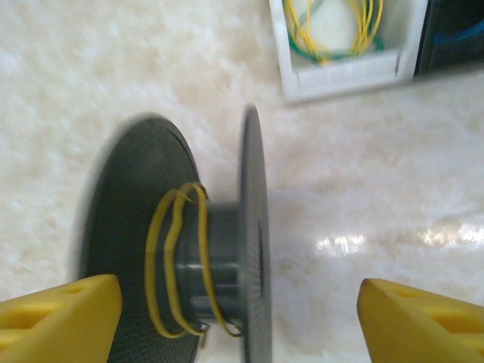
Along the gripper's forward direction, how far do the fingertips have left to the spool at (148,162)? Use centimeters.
9.6
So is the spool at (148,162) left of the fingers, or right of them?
left
